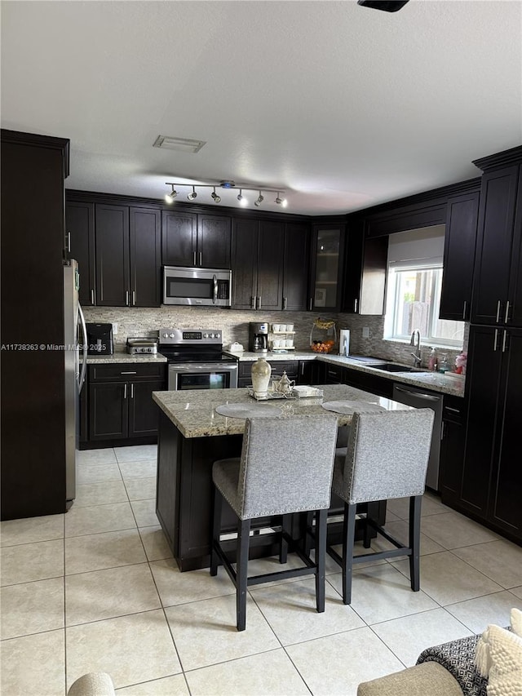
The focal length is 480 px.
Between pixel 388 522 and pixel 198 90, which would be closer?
pixel 198 90

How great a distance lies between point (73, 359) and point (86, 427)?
1.46 metres

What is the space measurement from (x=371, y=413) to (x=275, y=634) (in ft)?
3.64

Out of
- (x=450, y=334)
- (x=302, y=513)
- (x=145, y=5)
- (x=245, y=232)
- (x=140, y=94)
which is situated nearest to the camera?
(x=145, y=5)

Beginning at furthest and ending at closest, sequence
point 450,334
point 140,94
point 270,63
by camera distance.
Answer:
point 450,334 > point 140,94 > point 270,63

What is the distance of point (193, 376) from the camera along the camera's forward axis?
496cm

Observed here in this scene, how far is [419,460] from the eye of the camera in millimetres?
2484

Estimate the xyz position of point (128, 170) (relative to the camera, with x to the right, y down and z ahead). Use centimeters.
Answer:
(-106, -142, 388)

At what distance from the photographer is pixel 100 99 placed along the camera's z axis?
8.19ft

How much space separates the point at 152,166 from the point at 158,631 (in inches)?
122

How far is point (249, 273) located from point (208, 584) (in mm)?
3672

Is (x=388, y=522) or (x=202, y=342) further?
(x=202, y=342)

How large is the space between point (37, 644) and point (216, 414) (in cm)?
128

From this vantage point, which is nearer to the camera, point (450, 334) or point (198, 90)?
point (198, 90)

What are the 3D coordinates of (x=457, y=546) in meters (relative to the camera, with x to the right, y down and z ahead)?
(1.27, 1.27, 3.11)

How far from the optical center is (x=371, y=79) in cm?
216

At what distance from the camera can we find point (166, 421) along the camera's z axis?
9.61 feet

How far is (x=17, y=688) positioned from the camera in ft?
6.12

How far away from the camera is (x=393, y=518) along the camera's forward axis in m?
3.49

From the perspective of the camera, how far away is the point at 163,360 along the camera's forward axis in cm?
488

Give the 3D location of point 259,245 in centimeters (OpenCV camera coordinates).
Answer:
(-1, -119, 558)

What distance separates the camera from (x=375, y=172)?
368 cm

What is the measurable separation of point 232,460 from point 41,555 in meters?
1.29
